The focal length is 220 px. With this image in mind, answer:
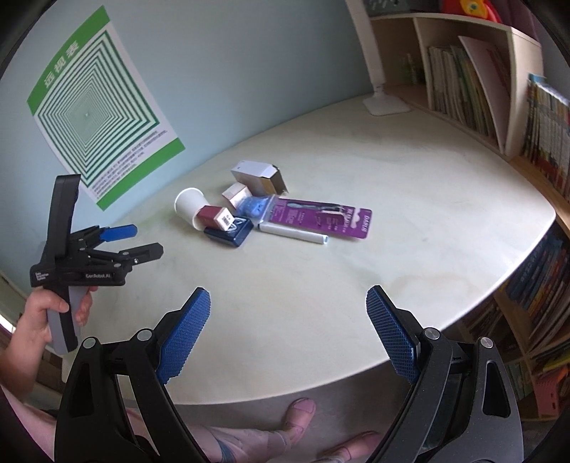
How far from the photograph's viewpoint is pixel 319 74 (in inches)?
22.11

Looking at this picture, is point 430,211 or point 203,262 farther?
point 203,262

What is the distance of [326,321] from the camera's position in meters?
0.23

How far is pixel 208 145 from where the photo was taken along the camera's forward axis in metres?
0.66

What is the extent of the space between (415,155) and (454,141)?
11.9 cm

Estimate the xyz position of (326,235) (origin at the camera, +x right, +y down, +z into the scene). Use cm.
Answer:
(5.2, 0.5, 29.6)

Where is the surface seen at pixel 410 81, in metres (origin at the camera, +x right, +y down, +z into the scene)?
(0.452, -0.555, 0.568)

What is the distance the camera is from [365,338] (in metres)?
0.20

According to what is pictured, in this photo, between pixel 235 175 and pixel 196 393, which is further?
pixel 235 175

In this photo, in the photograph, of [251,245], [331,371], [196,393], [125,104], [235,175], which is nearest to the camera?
[331,371]

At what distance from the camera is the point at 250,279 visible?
307 millimetres

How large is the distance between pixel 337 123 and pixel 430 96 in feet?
0.92

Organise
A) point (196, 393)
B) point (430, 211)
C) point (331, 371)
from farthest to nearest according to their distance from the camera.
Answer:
1. point (430, 211)
2. point (196, 393)
3. point (331, 371)

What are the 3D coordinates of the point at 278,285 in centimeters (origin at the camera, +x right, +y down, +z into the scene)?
(-1.2, 7.0, 28.5)

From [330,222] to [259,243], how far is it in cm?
11.8

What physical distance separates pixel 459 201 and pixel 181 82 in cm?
74.4

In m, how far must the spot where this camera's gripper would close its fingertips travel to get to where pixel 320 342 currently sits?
0.13

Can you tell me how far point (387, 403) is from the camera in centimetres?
61.2

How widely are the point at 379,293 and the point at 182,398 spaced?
0.30 meters

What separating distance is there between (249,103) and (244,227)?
46.2 cm

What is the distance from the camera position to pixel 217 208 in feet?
1.18

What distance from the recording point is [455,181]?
0.28 m

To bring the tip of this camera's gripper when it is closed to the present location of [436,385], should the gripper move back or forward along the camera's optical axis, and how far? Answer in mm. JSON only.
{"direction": "back", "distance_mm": 87}

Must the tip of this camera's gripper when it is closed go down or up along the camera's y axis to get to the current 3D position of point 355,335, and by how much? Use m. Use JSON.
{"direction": "down", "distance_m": 0.074}

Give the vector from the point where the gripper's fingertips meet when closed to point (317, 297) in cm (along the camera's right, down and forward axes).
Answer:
(3.5, 4.2, 12.5)

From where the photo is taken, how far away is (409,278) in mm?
223

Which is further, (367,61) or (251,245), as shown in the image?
(367,61)
